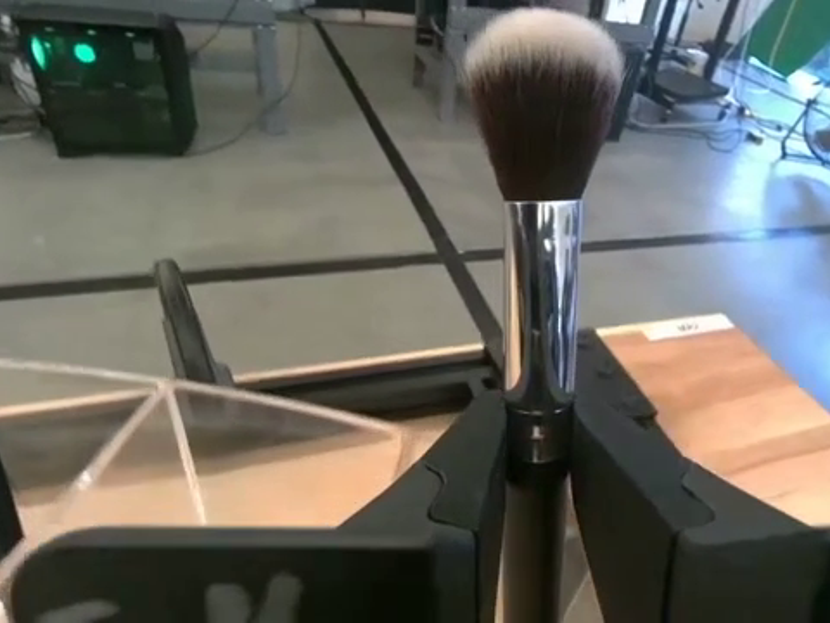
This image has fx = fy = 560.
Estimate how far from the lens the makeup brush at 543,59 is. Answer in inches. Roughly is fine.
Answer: 3 in
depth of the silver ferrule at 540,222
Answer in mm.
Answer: 89 mm
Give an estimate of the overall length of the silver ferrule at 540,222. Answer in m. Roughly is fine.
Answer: 0.04 m
